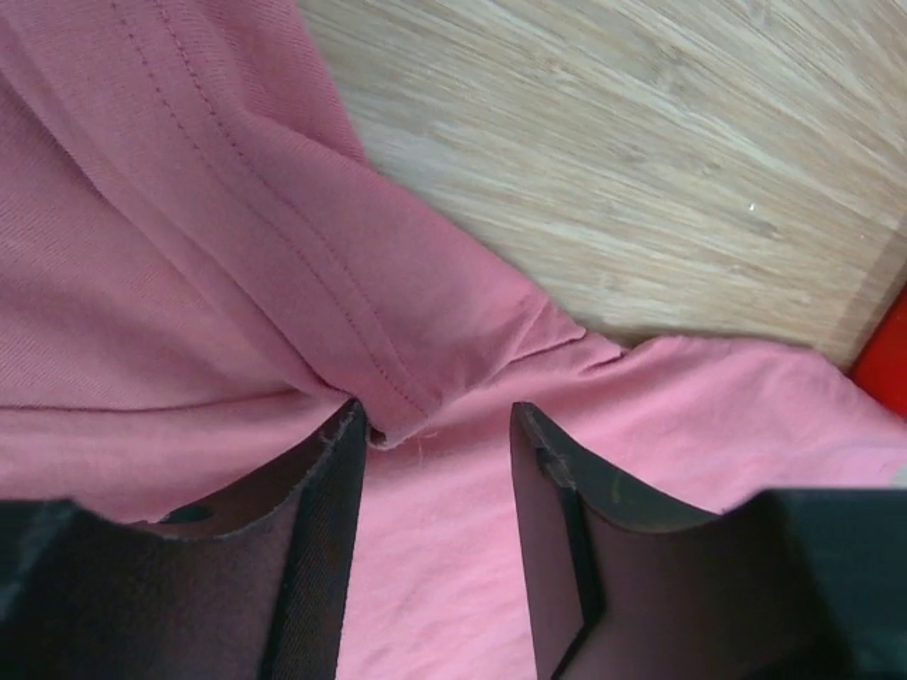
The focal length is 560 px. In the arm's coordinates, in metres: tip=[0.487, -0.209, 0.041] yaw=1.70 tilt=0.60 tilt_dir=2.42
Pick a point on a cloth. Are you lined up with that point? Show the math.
Cloth: pixel (216, 275)
Spot straight below the gripper: (421, 387)
Gap right in the picture ≈ -0.047 m
Gap up in the picture ≈ 0.040 m
Picture right, in the arm's axes = (cos(yaw), sin(yaw)) = (cos(1.70), sin(1.70)) = (-0.129, 0.992)
Picture up, in the arm's axes = (-sin(yaw), cos(yaw)) = (-0.992, -0.129)
Move = gap right × picture right + gap up × picture up = -0.047 × (-0.129, 0.992) + 0.040 × (-0.992, -0.129) = (-0.034, -0.052) m
Goal = tip + move = (0.487, -0.209) + (-0.034, -0.052) = (0.453, -0.261) m
Distance to move = √((-0.034)² + (-0.052)²) = 0.062 m
Lined up (within 0.02 m)? 0.062 ≥ 0.02, so no
